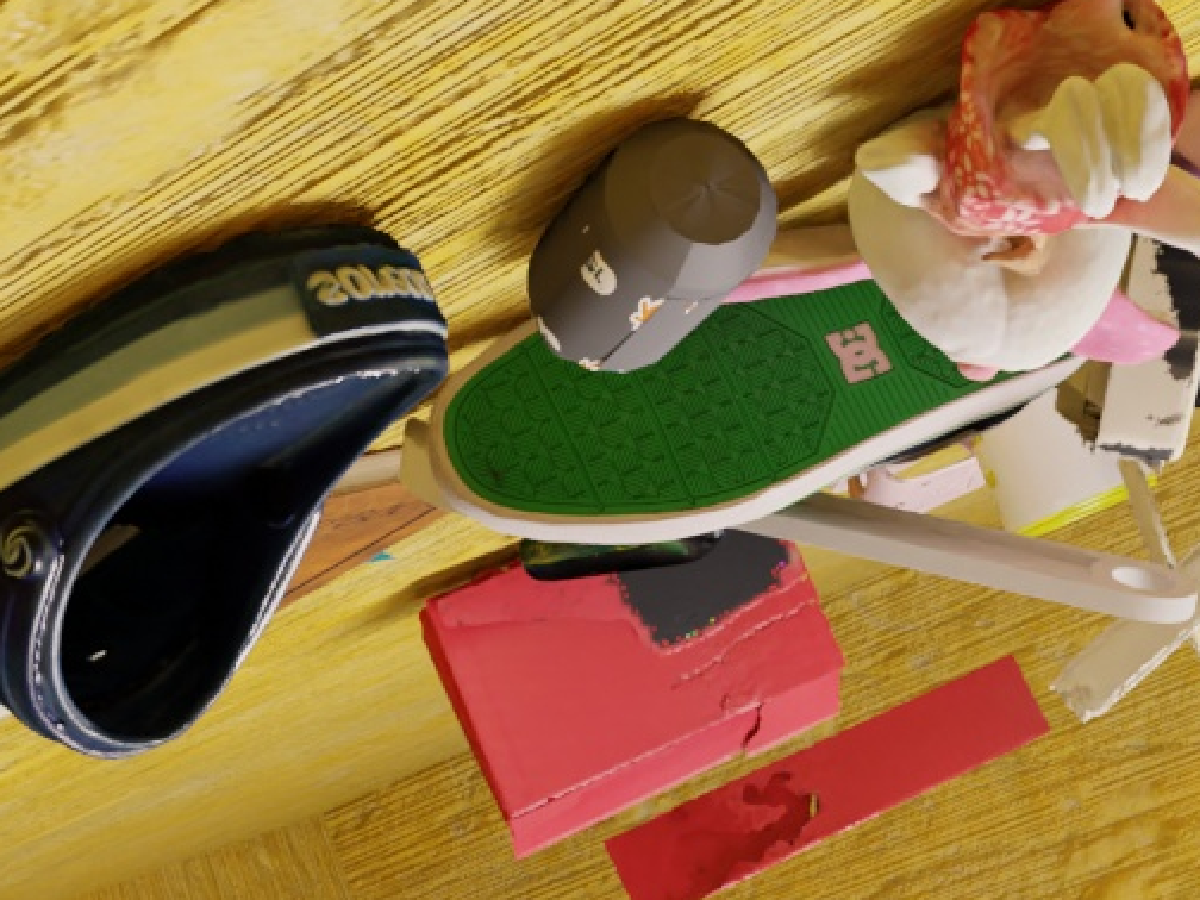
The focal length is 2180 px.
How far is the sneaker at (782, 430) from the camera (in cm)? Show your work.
Edge pixels: (405, 465), (1081, 360)
True size across the view ≈ 22.5 cm
Apparent size = √((1081 − 405)² + (465 − 360)²) = 684 px
Distance = focal length × true size ÷ apparent size = 2180 × 22.5 ÷ 684 = 71.7 cm
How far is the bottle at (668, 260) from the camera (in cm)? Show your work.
Edge pixels: (548, 343), (747, 146)
True size across the view ≈ 7.3 cm
Apparent size = √((747 − 548)² + (343 − 146)²) = 280 px
Distance = focal length × true size ÷ apparent size = 2180 × 7.3 ÷ 280 = 56.8 cm
